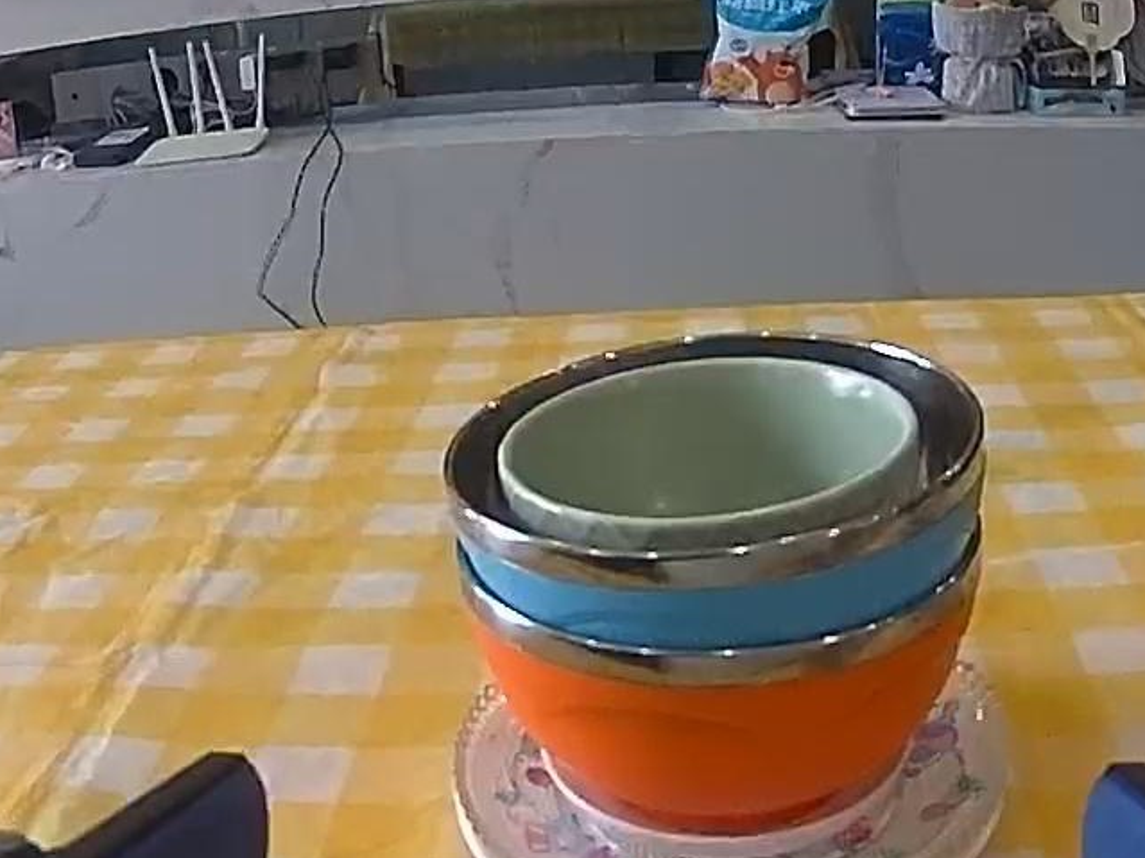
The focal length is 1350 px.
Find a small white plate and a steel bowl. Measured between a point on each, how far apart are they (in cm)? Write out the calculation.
Small white plate: at (895, 853), depth ≈ 31.7 cm
Steel bowl: at (954, 432), depth ≈ 29.9 cm
Difference across the image ≈ 10.3 cm
Depth difference = 31.7 - 29.9 = 1.8 cm
Total distance = √(difference across the image² + depth difference²) = √(10.3² + 1.8²) = 10.5 cm
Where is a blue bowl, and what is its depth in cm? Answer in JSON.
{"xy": [825, 602], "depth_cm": 27.4}
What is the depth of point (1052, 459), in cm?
55.4
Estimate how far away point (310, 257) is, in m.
1.915
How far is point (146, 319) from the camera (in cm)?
195.5
